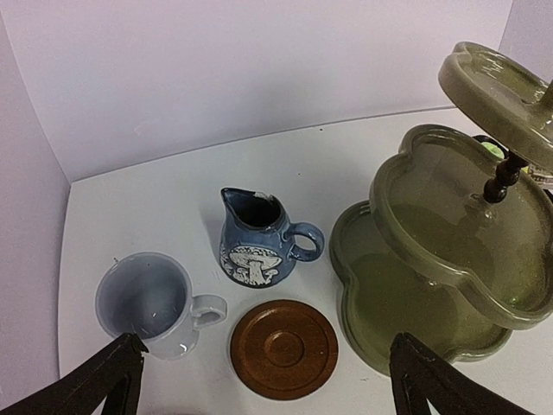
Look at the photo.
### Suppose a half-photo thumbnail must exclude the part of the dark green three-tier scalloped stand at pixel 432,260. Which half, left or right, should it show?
Left.

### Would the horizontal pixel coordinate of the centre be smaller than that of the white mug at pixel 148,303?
No.

